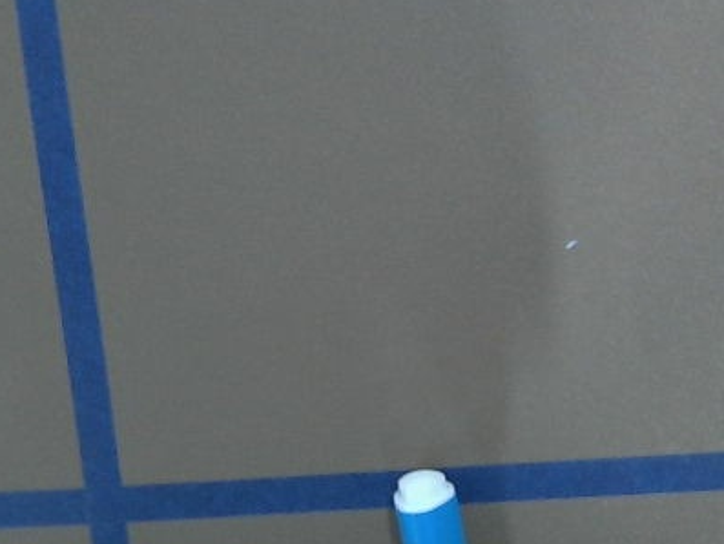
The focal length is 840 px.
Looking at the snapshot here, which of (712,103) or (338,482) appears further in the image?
(338,482)

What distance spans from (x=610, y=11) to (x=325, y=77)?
2.77 inches

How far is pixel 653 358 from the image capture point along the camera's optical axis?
20.9cm

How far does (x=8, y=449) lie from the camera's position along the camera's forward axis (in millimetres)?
227

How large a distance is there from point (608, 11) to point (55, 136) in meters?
0.140

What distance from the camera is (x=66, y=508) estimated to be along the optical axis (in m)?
0.228

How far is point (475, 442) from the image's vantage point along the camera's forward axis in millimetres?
216

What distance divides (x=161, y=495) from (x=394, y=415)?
66mm

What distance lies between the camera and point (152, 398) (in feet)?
0.729

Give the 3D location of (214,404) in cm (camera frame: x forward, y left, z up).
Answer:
(22.1, 3.8, -3.4)

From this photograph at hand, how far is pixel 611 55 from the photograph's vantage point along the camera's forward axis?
0.656ft

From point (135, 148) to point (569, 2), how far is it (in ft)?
0.370

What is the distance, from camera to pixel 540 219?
0.207 m

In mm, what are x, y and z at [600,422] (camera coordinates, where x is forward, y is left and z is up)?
(212, -61, -38)

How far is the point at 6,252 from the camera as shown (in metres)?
0.220

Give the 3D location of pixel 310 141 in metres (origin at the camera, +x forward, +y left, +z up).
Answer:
(0.209, 0.013, 0.032)

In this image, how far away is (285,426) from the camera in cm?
22.0

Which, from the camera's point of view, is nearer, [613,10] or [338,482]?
[613,10]

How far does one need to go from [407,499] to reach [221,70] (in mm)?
116

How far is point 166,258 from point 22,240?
0.038 m
